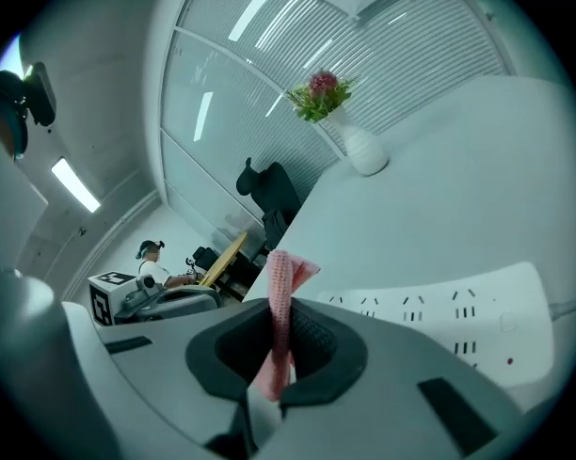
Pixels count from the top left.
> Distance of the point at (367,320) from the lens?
6.6 cm
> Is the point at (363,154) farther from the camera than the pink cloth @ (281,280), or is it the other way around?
the point at (363,154)
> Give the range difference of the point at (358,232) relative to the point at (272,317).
17.4 cm
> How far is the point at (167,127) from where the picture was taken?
112.1 cm
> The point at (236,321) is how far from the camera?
6.9 cm
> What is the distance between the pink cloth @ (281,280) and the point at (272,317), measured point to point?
2.8 cm
